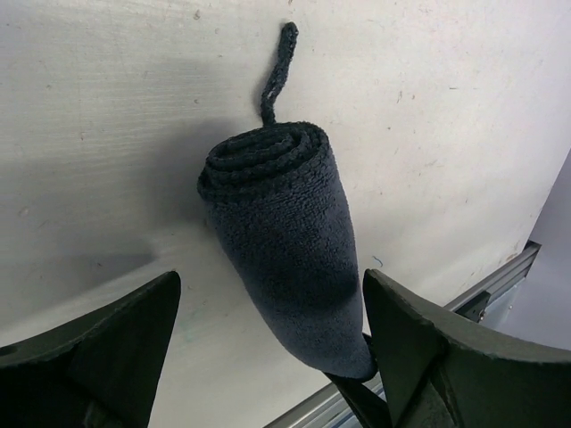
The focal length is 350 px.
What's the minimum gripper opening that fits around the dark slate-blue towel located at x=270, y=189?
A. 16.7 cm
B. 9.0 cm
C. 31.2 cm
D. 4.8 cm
D
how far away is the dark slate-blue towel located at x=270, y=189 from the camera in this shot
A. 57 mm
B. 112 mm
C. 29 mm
B
